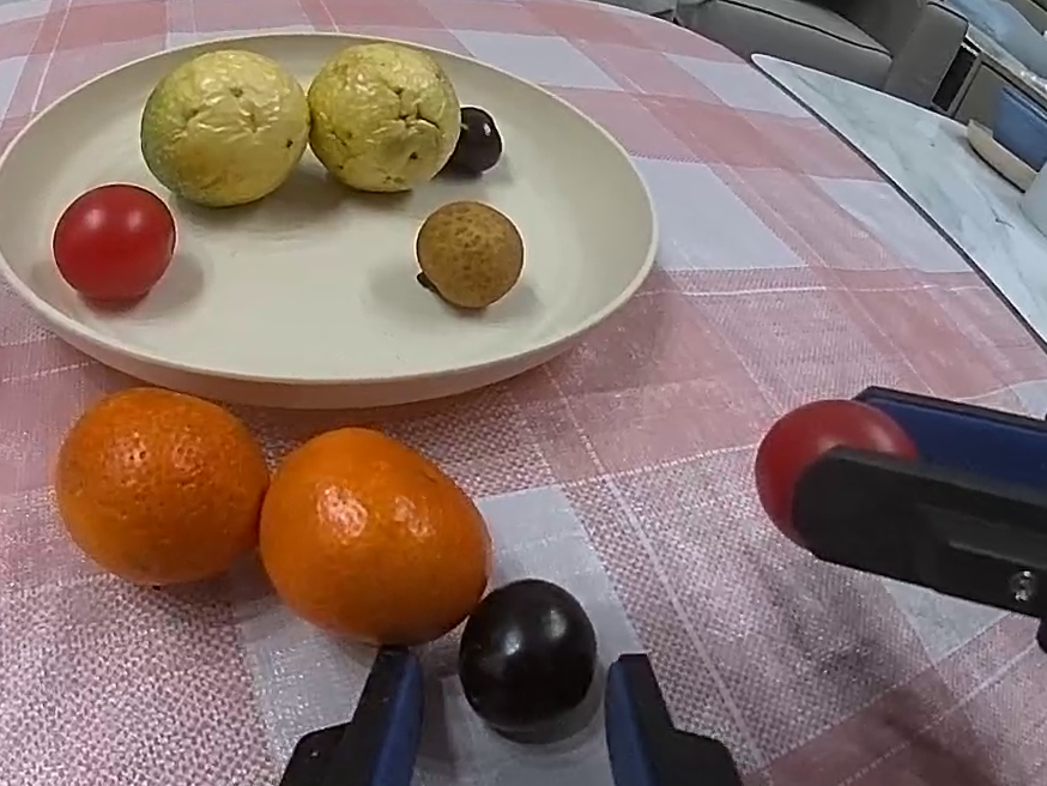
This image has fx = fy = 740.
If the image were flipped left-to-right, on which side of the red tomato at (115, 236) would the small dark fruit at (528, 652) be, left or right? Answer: left
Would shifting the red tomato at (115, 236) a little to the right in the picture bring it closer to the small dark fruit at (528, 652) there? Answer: yes
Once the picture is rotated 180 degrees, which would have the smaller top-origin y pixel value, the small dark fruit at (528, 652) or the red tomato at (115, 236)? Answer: the small dark fruit
